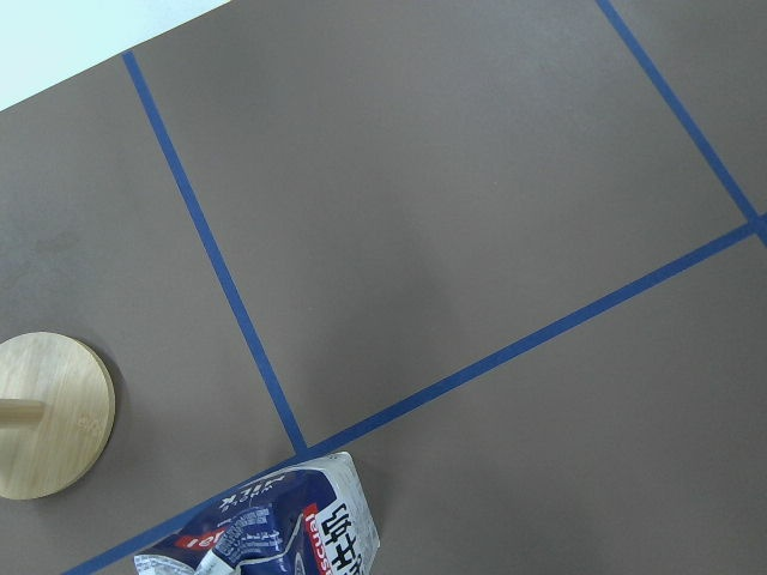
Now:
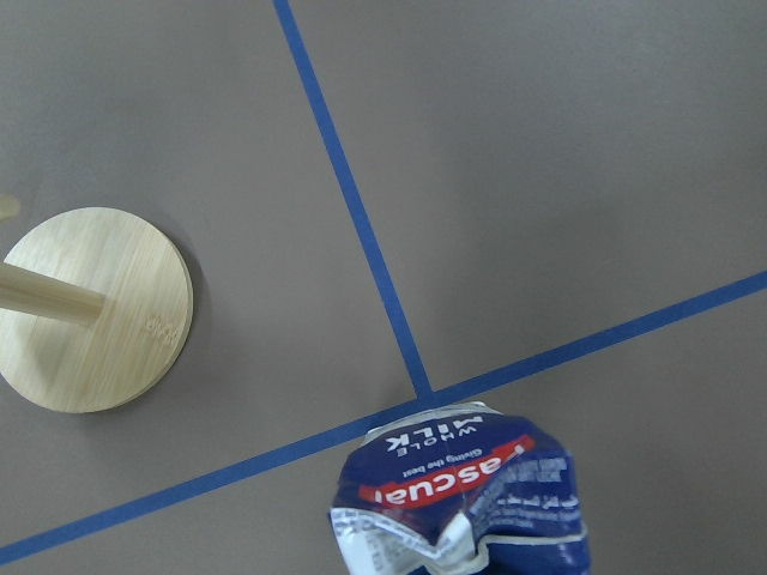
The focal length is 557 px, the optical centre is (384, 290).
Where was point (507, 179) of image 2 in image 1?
[353, 270]
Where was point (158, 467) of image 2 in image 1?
[99, 535]
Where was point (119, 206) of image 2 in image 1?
[52, 328]
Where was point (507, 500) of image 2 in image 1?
[246, 537]
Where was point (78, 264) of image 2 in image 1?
[22, 379]
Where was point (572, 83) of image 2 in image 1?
[397, 187]
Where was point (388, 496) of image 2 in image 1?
[202, 542]
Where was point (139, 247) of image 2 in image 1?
[68, 361]
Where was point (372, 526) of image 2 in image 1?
[157, 564]
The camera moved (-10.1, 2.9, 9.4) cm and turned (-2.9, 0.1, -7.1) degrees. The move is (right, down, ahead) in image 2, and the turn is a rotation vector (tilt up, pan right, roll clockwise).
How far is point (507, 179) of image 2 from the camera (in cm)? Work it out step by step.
Match in image 1: (353, 270)
Lens distortion: small
With the camera's turn undone = (353, 270) rotated by (2.9, -0.1, 7.1) degrees = (356, 238)
Disparity in x = 356 - 507 = -151 px
Pixels from centre = 356 - 384 = -28 px
Depth = (focal length * move right - pixels from centre * move ahead) / disparity = (557 * (-10.1) - (-28) * 9.4) / (-151) = (-5625.7 - (-263.2)) / (-151) = -5362.5 / (-151) = 35.5 cm
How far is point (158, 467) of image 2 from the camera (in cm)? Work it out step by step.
Match in image 1: (99, 535)
Lens distortion: small
With the camera's turn undone = (99, 535) rotated by (2.9, -0.1, 7.1) degrees = (77, 466)
Disparity in x = 77 - 158 = -81 px
Pixels from centre = 77 - 384 = -307 px
Depth = (focal length * move right - pixels from centre * move ahead) / disparity = (557 * (-10.1) - (-307) * 9.4) / (-81) = (-5625.7 - (-2885.8)) / (-81) = -2739.9 / (-81) = 33.8 cm
